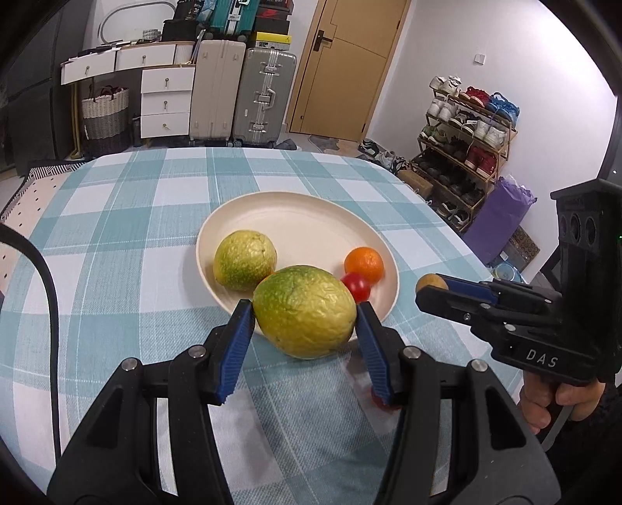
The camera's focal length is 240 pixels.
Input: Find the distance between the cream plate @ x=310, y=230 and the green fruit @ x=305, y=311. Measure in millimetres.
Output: 187 millimetres.
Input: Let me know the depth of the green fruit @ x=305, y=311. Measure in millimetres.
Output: 98 millimetres.
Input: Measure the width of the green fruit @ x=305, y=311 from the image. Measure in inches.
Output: 1.7 inches.
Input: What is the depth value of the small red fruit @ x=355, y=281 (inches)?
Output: 7.8 inches.
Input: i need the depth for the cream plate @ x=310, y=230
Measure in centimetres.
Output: 28.0 centimetres.
